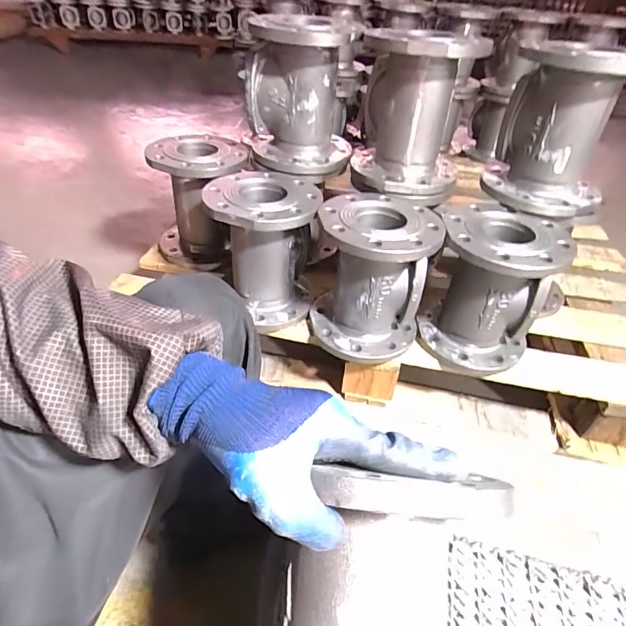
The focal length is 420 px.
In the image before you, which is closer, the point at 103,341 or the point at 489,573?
the point at 103,341

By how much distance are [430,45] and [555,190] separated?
12.05 inches

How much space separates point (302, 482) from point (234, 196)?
550mm

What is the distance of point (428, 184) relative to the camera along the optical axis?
0.74 meters

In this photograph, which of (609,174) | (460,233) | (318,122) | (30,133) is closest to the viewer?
(460,233)

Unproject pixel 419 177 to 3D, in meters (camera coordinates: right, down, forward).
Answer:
(0.185, -0.234, 0.730)

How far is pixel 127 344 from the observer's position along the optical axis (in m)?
0.25

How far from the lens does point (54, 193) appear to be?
1.62 meters

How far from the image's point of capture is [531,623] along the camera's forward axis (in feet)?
1.41

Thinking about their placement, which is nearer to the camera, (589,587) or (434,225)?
(589,587)

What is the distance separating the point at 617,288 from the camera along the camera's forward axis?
0.93 meters

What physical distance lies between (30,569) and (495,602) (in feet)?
1.42

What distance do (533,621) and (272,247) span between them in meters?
0.58

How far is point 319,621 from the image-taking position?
25.4cm

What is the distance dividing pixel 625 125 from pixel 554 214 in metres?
2.05

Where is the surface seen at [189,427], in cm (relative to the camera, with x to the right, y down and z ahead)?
(-7.4, 6.9, 25.2)

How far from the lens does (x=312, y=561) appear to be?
0.879ft

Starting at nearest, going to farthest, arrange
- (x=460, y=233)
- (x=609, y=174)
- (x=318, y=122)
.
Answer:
(x=460, y=233), (x=318, y=122), (x=609, y=174)

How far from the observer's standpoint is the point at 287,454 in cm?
22.8

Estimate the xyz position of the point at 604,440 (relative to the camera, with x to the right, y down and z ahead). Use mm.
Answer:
(532, 232, 770)

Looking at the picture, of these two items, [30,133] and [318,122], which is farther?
[30,133]

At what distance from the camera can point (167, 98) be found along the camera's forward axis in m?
2.47

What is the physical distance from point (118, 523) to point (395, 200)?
600 mm
